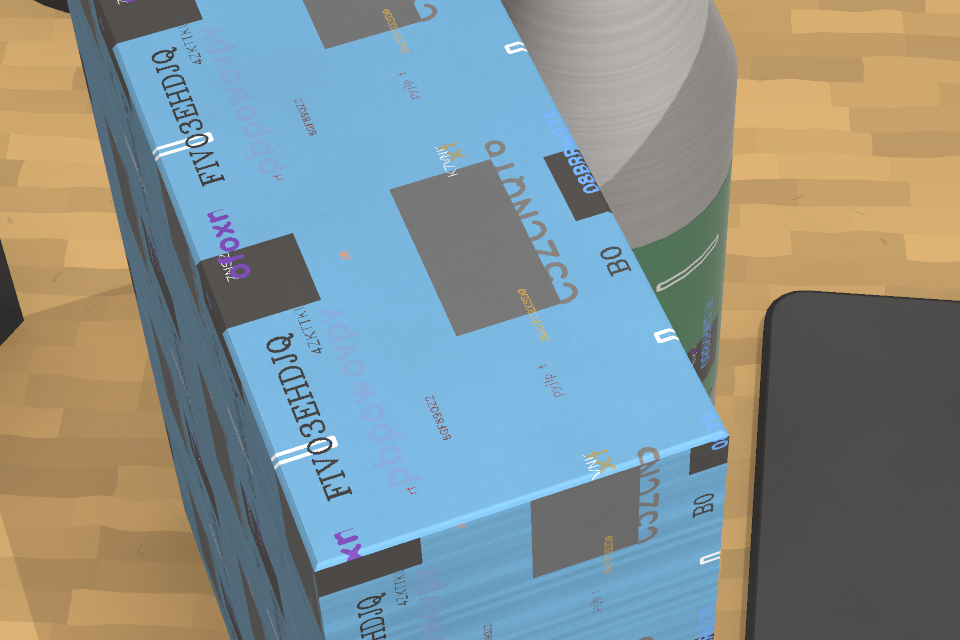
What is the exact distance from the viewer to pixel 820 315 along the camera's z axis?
2.085 feet

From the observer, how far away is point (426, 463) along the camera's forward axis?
35.8 cm

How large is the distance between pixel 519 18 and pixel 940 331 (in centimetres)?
19.3

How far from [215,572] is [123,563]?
0.045 metres

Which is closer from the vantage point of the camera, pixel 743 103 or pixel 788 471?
pixel 788 471

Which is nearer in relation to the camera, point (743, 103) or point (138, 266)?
point (138, 266)

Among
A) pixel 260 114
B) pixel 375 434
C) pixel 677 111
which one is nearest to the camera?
pixel 375 434

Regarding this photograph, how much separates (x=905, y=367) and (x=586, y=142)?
165 mm

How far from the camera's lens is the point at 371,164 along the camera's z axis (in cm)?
39.2

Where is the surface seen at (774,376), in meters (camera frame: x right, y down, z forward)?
(0.072, 0.014, 0.625)

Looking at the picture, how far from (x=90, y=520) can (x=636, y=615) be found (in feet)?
0.834

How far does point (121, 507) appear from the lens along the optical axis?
61.7cm

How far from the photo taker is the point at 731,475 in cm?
61.7

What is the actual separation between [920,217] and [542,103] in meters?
0.286

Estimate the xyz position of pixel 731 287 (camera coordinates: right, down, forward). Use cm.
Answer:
(6.5, -0.8, 65.2)

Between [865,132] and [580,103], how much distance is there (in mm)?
214

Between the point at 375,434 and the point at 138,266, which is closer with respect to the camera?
the point at 375,434

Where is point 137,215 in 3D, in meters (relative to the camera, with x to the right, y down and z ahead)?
(-0.063, -0.019, 0.469)

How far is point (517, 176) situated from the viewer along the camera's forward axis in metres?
0.390

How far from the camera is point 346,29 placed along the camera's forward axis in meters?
0.410

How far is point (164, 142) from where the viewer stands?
39.7 centimetres

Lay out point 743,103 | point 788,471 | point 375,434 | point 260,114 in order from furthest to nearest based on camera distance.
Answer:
point 743,103 → point 788,471 → point 260,114 → point 375,434

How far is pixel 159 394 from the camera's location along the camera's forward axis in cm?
57.1
